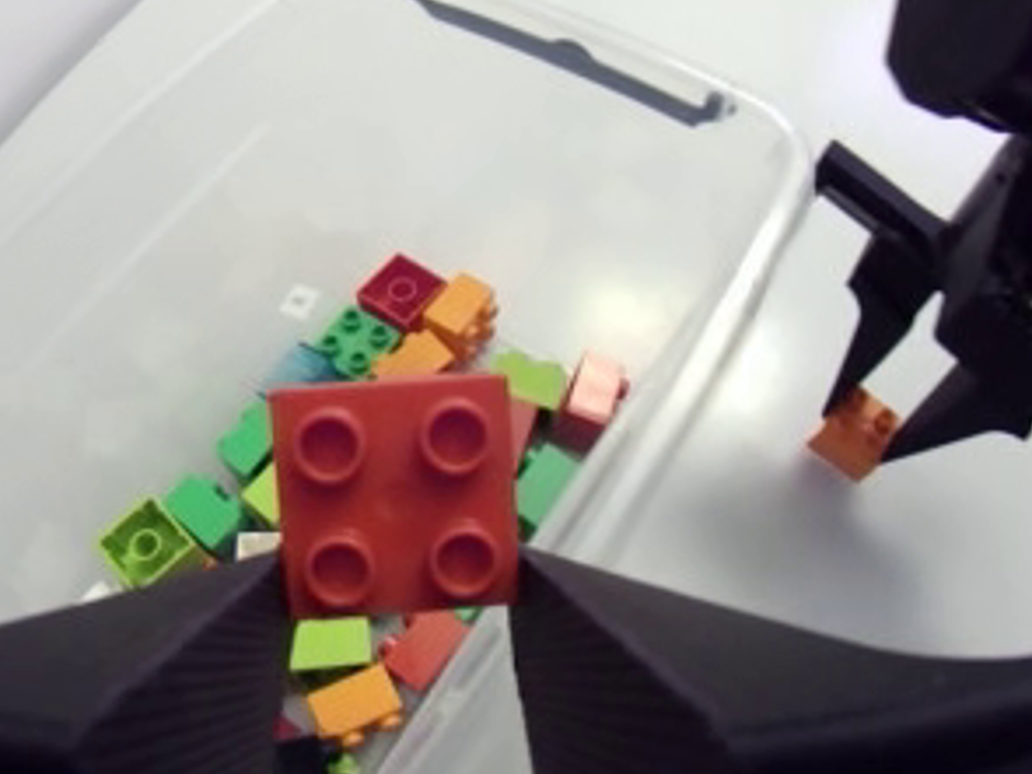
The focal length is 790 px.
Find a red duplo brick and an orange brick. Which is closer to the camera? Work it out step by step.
Red duplo brick: at (390, 450), depth ≈ 10.8 cm
Orange brick: at (848, 439), depth ≈ 30.1 cm
Compare the depths: 10.8 < 30.1
Answer: red duplo brick
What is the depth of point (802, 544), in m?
0.320
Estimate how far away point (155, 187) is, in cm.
24.9
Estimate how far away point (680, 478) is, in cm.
34.2
